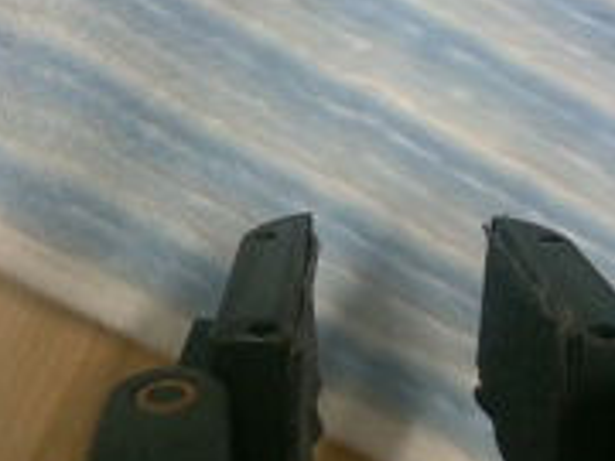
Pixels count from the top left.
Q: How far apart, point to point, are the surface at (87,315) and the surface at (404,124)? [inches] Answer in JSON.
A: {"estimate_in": 2.6}
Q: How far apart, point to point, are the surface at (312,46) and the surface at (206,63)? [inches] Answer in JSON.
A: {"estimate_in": 0.8}
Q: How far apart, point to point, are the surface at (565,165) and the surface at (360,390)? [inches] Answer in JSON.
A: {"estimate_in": 2.3}
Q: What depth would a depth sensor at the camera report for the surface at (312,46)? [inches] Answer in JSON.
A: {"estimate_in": 5.5}
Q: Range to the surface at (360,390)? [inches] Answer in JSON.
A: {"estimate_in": 5.3}
